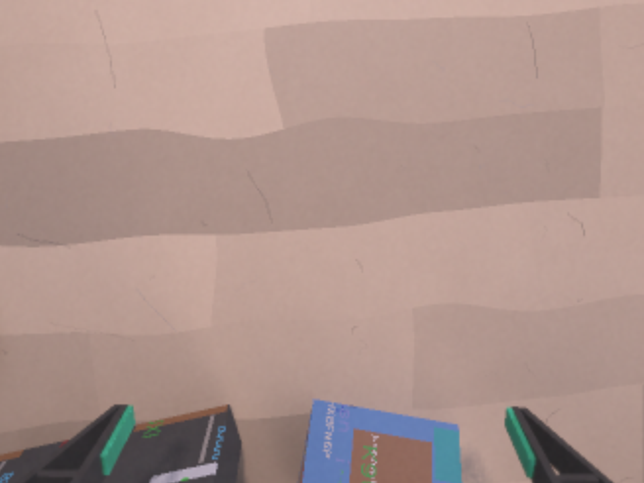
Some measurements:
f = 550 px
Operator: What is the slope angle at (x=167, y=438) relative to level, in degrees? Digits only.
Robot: 79
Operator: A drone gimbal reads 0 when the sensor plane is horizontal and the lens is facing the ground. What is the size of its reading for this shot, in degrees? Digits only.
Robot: 8
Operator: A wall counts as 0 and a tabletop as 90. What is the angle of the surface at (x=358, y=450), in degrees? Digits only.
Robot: 40
